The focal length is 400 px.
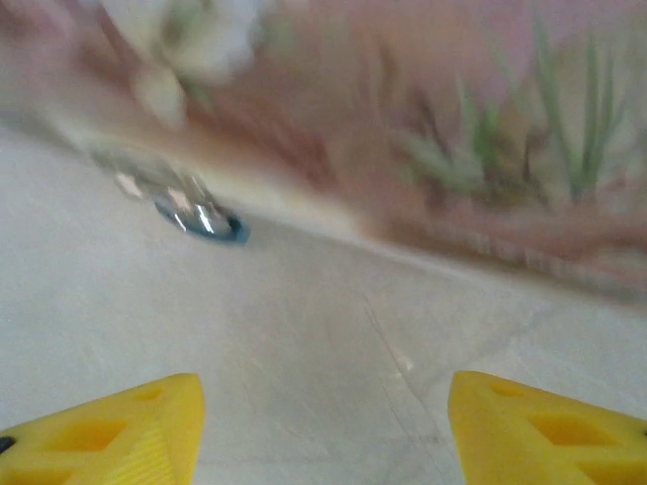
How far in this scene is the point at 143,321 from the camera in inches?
5.76

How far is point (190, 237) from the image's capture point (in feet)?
0.49

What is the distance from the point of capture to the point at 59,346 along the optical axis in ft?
0.48

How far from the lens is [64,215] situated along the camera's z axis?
148 millimetres

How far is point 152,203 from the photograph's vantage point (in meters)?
0.15

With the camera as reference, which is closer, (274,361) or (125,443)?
(125,443)

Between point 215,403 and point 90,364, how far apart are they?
4.9 centimetres

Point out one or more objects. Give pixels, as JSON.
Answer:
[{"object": "tin", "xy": [207, 220]}]

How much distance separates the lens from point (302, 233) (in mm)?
149

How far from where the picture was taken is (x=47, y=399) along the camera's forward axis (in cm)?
14.4

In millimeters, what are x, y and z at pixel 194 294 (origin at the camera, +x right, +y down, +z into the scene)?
(-46, 19, 147)

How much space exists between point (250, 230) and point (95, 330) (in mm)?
68

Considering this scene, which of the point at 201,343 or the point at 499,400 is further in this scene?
the point at 201,343

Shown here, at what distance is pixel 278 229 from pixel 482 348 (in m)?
0.09

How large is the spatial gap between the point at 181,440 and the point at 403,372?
3.52 inches

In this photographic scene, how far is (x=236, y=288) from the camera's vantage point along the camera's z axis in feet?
0.48

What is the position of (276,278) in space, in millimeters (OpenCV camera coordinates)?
(-16, 13, 148)
